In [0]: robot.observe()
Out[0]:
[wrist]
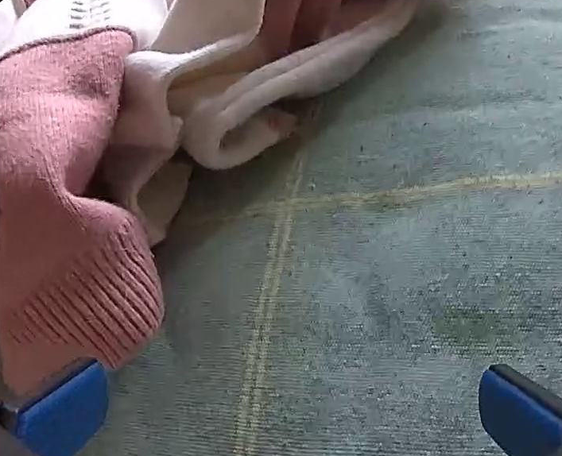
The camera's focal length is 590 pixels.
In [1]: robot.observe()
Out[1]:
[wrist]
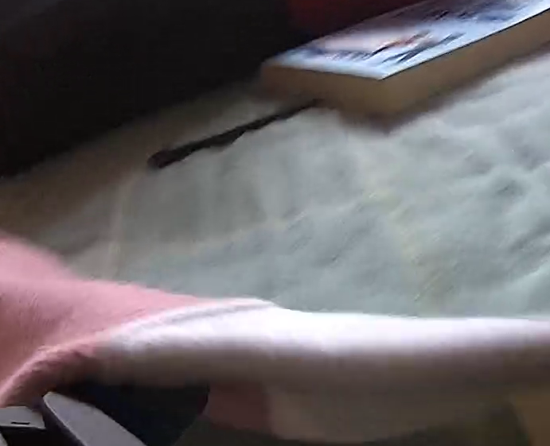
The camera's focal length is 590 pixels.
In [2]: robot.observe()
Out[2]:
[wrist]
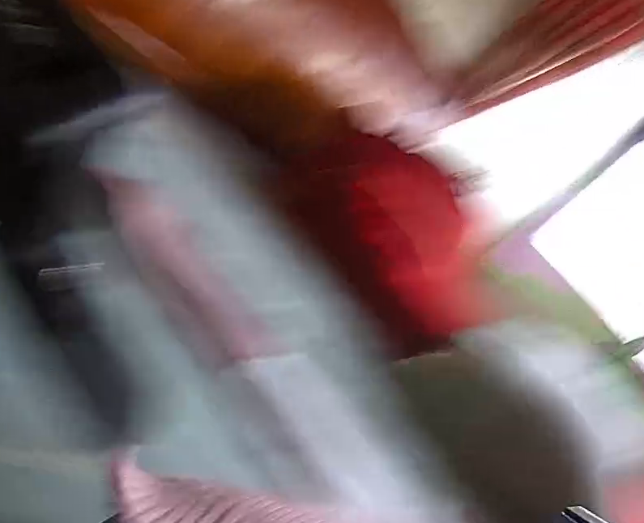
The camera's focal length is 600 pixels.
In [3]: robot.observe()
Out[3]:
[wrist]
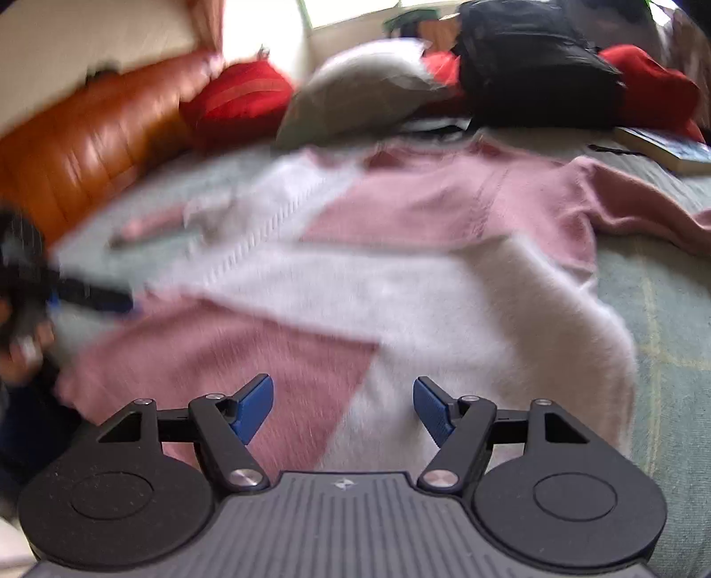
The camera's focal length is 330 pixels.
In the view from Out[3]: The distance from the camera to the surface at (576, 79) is 0.36 meters.
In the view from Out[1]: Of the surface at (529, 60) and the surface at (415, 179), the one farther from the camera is the surface at (529, 60).
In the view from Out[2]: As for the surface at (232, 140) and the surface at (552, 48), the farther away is the surface at (552, 48).
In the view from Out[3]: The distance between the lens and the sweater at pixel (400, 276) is 0.24 meters.
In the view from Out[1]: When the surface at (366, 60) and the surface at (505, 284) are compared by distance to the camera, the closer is the surface at (505, 284).
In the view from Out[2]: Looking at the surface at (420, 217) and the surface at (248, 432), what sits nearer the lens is the surface at (248, 432).
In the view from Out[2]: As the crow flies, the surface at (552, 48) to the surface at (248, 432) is 1.70 meters.
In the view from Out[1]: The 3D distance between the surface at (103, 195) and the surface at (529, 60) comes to 0.35 meters.
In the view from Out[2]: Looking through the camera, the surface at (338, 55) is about 1.43 meters away.
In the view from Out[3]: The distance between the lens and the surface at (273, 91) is 1.02 meters.
